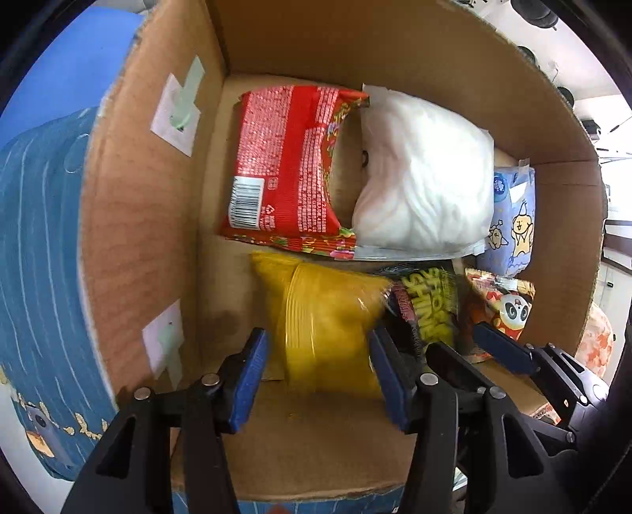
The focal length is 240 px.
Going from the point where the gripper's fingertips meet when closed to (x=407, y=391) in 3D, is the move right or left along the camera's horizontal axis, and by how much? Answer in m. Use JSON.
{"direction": "right", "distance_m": 0.029}

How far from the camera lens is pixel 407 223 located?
0.382 feet

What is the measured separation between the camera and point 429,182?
0.366 ft

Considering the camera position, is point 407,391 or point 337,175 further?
point 337,175

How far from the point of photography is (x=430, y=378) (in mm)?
74

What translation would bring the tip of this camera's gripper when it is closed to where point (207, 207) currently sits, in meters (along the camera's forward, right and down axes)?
(0.006, -0.069, -0.072)

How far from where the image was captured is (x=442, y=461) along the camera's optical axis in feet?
0.135

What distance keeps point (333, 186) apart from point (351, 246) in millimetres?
42

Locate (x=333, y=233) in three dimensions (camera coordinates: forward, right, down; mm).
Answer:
(115, 6, -16)

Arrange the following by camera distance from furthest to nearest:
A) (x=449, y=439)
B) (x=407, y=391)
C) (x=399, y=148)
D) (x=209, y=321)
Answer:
(x=209, y=321) → (x=399, y=148) → (x=407, y=391) → (x=449, y=439)

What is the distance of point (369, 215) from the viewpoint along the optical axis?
0.117 metres

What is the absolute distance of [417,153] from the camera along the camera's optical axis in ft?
0.361

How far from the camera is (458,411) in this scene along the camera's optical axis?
0.063 meters

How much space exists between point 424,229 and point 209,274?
0.127 meters

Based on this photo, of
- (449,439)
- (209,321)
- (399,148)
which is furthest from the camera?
(209,321)

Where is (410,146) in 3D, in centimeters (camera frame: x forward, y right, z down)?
(11.0, 4.7, -6.2)

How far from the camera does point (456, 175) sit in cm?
11.4

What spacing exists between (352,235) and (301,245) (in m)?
0.026

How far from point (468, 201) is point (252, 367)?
137 millimetres

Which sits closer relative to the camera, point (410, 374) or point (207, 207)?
point (410, 374)

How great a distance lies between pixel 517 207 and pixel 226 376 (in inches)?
7.94

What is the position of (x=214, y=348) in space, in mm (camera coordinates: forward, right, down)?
(150, -72, 55)

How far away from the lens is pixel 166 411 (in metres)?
0.062

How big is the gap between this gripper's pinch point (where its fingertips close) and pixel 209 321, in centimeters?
7.4

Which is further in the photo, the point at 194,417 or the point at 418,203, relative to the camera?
the point at 418,203
